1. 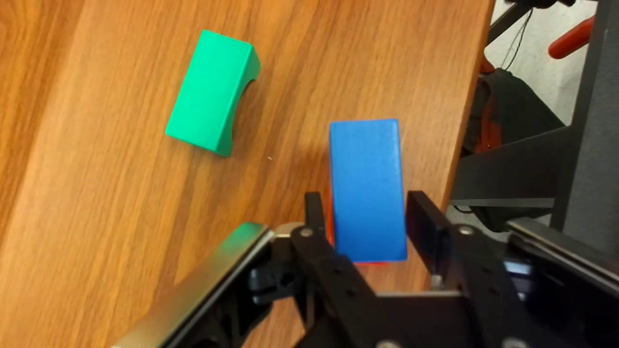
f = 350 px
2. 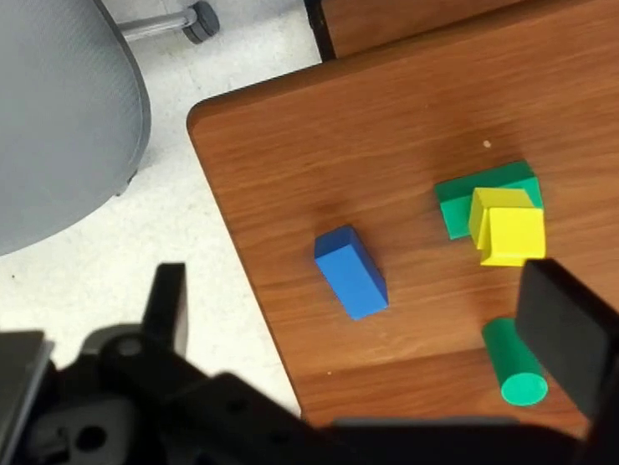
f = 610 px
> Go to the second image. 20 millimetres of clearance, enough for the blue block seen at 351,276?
No.
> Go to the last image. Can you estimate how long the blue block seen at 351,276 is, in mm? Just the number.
67
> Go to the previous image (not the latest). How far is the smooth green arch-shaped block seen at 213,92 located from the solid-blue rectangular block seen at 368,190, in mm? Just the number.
99
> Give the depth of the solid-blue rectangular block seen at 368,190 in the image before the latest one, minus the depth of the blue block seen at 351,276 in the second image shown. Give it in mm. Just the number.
-281
